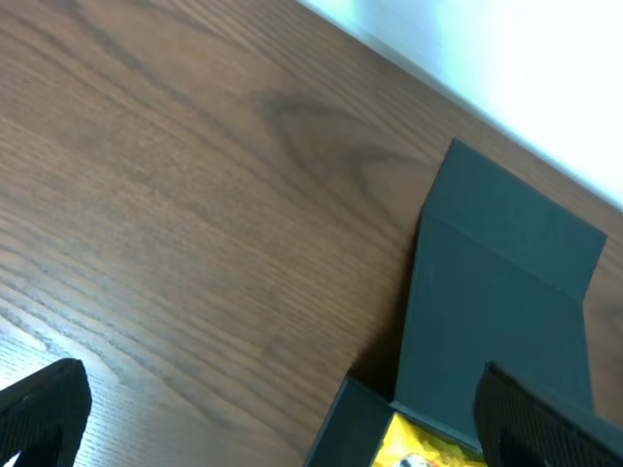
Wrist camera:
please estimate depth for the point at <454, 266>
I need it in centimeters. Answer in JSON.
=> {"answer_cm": 38.2}
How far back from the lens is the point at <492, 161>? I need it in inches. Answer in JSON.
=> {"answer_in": 16.7}
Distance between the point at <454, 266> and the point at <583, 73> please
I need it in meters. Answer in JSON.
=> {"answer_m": 0.187}
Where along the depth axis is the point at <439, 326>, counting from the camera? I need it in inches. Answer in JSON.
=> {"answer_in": 13.5}
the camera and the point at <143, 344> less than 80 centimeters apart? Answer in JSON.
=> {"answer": true}
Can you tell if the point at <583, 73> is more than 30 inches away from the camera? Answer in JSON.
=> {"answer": false}
